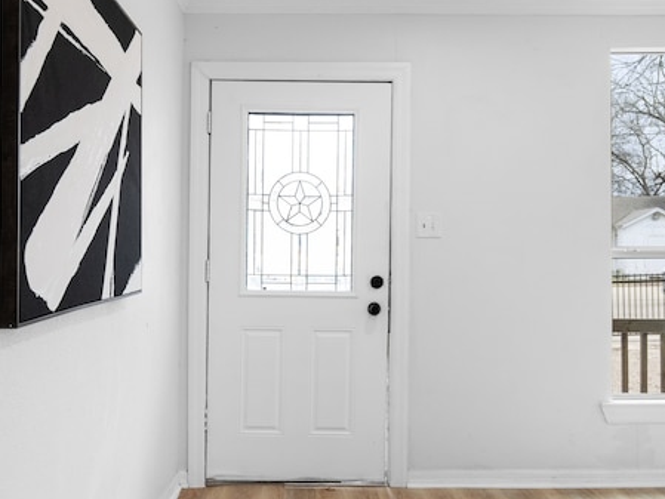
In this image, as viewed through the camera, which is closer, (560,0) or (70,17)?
(70,17)

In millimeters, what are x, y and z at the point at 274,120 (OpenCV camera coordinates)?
(-278, -616, 3254)

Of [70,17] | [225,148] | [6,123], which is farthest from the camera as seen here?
[225,148]

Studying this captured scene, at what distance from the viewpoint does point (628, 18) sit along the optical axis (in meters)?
3.36

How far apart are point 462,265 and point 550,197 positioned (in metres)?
0.53

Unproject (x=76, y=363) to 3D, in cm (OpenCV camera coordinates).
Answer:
(-66, 29, 173)

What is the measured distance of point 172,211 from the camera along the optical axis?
9.81 ft

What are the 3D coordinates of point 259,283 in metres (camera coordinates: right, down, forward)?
(-0.35, 0.16, 3.26)

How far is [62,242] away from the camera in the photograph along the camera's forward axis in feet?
4.96

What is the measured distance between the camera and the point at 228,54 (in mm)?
3242

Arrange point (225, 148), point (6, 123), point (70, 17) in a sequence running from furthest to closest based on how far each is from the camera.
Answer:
point (225, 148), point (70, 17), point (6, 123)

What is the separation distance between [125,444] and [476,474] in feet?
5.86

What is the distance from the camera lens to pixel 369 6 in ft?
10.7

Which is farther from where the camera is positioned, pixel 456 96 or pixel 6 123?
pixel 456 96

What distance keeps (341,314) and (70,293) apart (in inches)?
71.7

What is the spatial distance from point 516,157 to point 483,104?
30 centimetres

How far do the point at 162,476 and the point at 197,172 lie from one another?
4.50ft

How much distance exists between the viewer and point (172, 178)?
2974mm

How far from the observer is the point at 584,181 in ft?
11.0

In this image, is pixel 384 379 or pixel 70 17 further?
pixel 384 379

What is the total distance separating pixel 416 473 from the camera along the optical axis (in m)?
3.28

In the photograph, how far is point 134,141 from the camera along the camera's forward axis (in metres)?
2.19

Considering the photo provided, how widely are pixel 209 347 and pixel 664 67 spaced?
8.59ft
